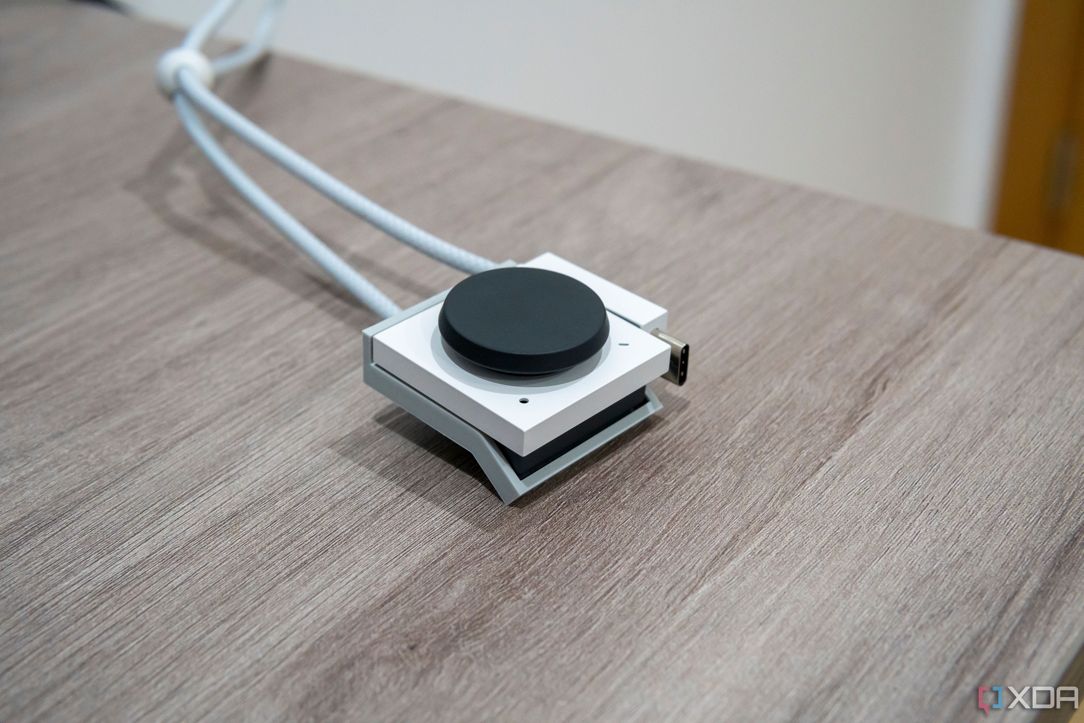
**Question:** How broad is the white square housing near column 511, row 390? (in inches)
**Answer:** 1.2 in

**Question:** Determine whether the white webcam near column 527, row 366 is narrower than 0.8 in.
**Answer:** No

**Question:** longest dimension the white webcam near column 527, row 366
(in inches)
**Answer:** 2.1 in

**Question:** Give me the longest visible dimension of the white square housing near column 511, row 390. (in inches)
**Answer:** 1.9 in

